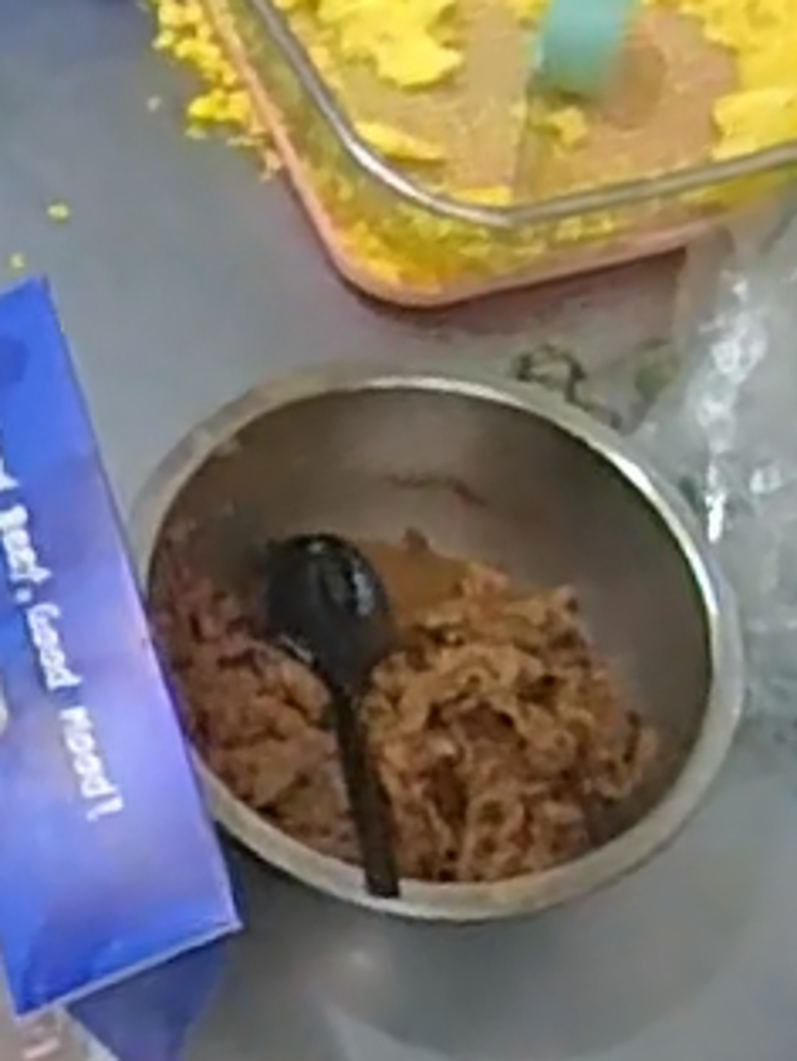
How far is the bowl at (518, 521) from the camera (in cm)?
55.6
